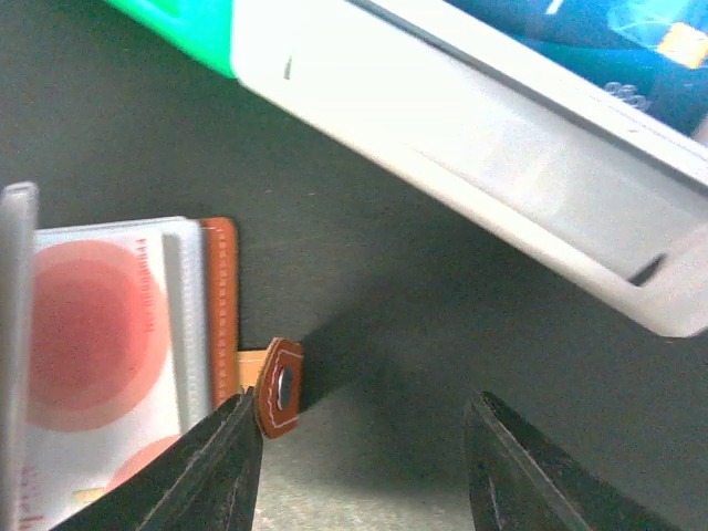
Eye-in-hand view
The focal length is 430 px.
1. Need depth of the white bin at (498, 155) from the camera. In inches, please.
about 3.4 inches
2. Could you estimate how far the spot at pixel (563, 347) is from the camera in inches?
about 4.7 inches
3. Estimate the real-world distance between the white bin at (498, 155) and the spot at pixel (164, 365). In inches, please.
about 4.1 inches
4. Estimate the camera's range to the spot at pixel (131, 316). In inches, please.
about 5.0 inches
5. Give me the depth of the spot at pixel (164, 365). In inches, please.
about 4.9 inches
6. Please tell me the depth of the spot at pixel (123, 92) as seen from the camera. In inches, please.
about 5.7 inches
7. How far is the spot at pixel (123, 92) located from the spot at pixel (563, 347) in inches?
about 6.3 inches
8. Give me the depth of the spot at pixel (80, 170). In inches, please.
about 5.7 inches
